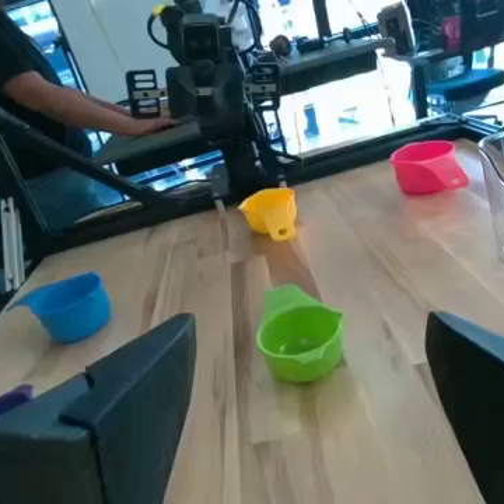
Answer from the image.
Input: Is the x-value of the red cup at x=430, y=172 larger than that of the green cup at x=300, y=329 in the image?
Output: yes
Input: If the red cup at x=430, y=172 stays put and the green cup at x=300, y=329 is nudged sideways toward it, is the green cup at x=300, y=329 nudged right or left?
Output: right
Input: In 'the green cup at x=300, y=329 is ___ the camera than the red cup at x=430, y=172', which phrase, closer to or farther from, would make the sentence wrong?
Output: farther from
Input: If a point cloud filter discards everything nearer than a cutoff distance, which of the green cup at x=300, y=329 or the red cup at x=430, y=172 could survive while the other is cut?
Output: the red cup
